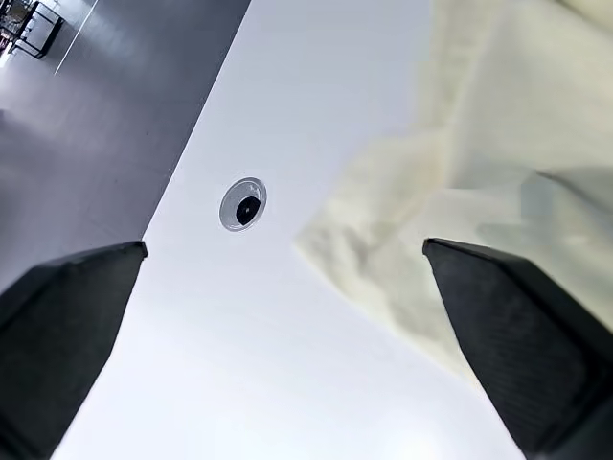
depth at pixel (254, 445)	228 mm
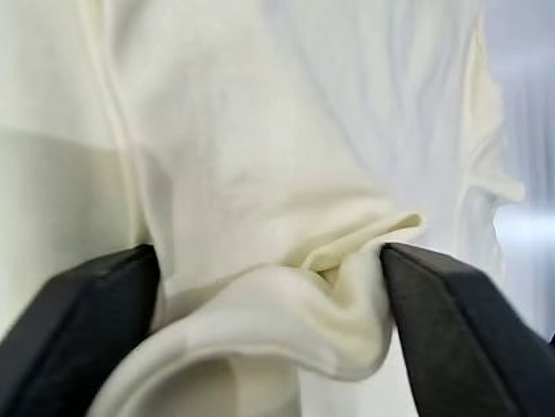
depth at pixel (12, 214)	78 mm
